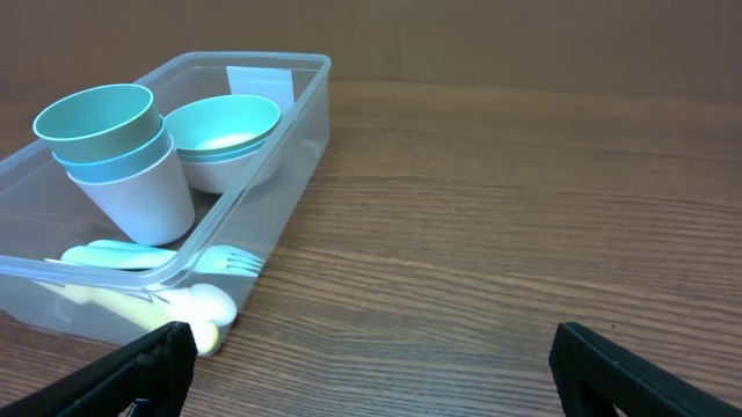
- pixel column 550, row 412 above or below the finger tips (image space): below
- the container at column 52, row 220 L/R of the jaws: left
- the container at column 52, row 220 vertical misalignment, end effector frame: 6 cm down
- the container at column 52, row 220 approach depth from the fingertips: 19 cm
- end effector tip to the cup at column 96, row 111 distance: 31 cm
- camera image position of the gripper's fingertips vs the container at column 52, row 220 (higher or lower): lower
